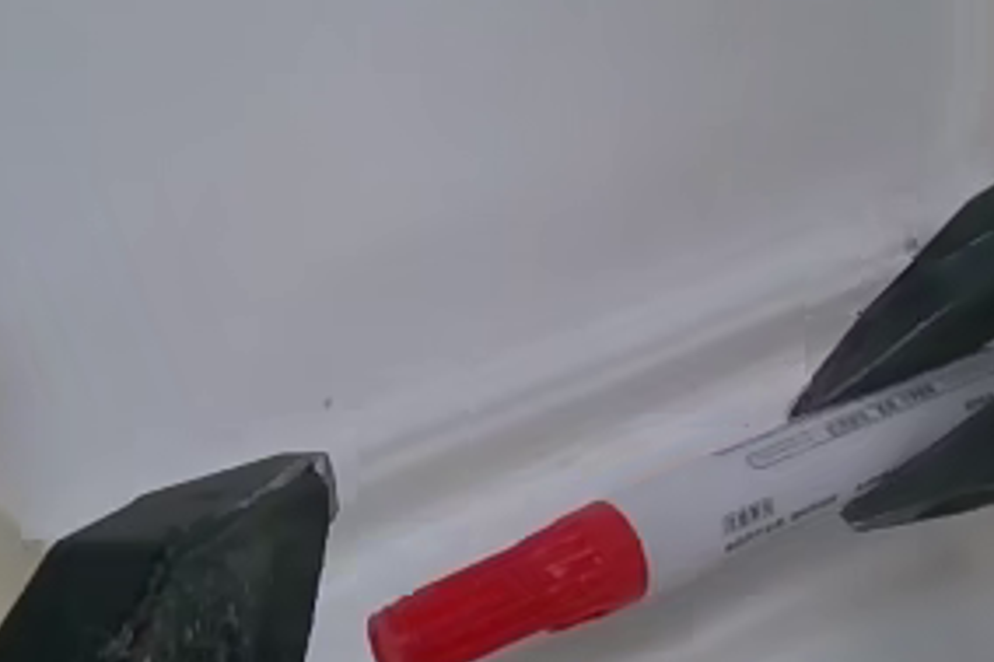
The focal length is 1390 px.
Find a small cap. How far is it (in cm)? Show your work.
Pixel: (565, 579)
Endpoints: (374, 656), (638, 543)
Size in the image = sqrt((638 - 374)^2 + (656 - 543)^2) = 287 px
Actual size ≈ 3.8 cm
Depth = focal length * actual size / size in the image = 1390 * 3.8 / 287 = 18.4 cm
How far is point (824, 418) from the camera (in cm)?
20.2
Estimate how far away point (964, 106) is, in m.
0.272
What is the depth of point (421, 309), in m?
0.206
